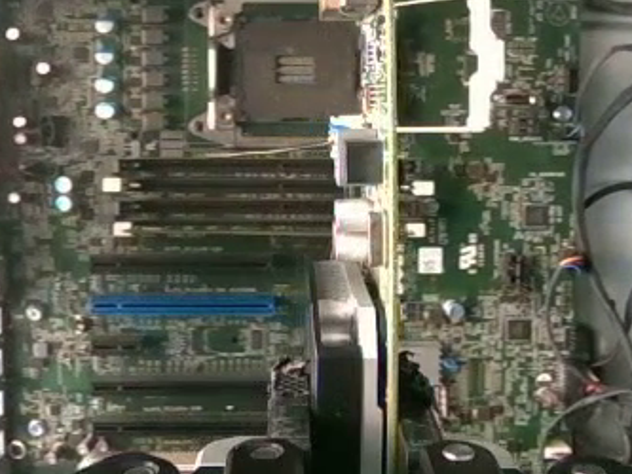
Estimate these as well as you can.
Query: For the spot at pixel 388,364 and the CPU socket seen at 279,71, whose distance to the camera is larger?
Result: It's the CPU socket seen at 279,71.
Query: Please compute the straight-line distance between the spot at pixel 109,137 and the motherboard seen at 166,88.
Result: Around 37 mm, point to point.
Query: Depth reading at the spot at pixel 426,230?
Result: It's about 376 mm away.
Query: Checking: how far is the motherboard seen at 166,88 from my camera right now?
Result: It's 363 mm away.
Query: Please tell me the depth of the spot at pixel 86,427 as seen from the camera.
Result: The spot at pixel 86,427 sits about 385 mm away.
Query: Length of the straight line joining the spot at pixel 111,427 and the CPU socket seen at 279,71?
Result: Close to 196 mm.
